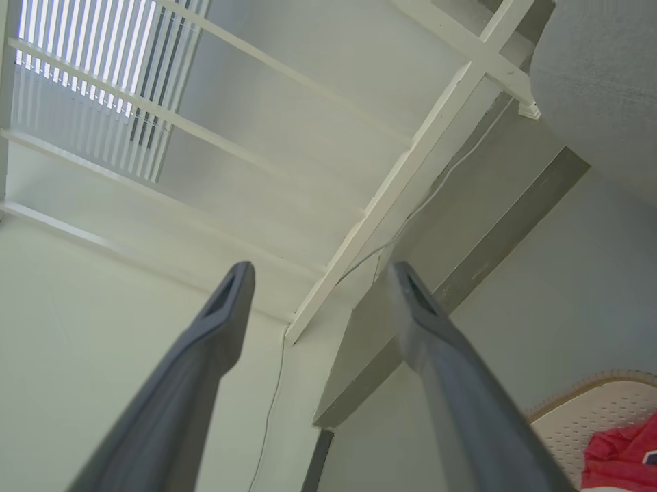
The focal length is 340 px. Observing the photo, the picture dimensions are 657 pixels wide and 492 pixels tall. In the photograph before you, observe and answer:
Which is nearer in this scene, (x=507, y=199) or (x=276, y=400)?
(x=507, y=199)

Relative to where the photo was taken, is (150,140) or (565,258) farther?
(150,140)

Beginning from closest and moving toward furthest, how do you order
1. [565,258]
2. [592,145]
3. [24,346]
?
[592,145] < [565,258] < [24,346]

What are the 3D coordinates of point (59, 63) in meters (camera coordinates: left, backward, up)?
(0.539, -0.615, 0.368)

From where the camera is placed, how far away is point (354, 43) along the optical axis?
0.82m

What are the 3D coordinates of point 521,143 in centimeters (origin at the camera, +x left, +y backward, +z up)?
(-38.2, -67.8, 20.5)

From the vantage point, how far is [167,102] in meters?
0.78

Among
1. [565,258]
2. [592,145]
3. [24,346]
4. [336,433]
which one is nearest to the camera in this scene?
[592,145]

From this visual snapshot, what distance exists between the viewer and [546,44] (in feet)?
1.10

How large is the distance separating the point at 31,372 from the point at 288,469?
2.334 feet

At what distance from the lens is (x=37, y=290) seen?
774mm

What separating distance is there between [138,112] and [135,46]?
0.514 feet

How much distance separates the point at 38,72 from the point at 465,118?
108.0cm

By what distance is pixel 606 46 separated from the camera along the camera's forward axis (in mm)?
257

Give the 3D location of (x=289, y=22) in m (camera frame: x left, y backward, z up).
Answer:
(0.092, -0.786, 0.537)

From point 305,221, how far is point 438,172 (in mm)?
405

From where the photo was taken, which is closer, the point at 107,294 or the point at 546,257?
the point at 546,257

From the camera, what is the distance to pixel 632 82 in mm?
235

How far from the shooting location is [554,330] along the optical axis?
1.780ft

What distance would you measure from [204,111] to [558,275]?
87.9 centimetres

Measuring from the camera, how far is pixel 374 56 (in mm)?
832

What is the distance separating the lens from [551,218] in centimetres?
62.8

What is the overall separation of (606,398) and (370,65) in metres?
0.81
